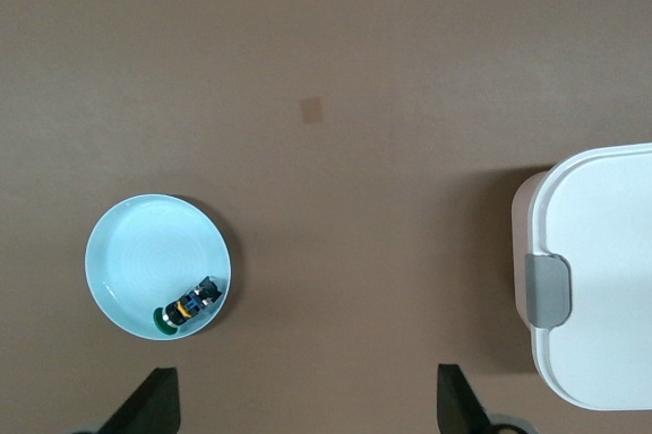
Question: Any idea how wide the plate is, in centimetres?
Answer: roughly 18.6 centimetres

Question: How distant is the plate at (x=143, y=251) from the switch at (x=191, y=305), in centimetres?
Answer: roughly 10.2 centimetres

